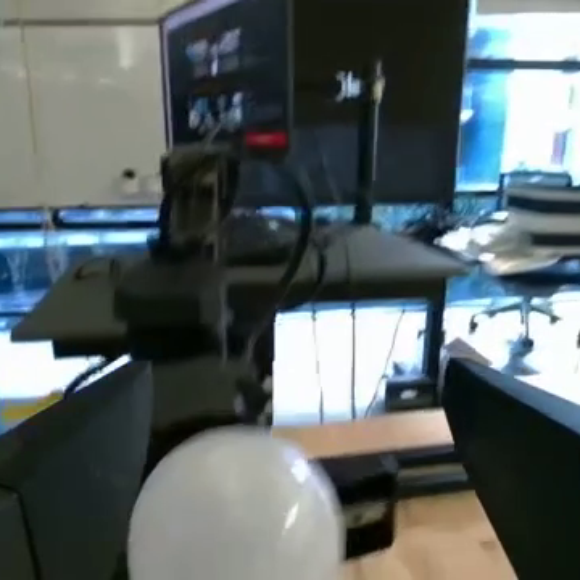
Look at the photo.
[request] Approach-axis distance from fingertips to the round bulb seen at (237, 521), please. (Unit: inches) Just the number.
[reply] 0.2
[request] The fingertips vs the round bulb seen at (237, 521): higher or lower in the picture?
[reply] higher
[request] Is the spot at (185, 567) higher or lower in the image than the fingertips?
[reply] lower
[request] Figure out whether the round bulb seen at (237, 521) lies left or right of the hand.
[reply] left
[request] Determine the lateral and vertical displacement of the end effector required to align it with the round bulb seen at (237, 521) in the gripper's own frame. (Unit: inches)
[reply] 0.6 left, 1.7 down
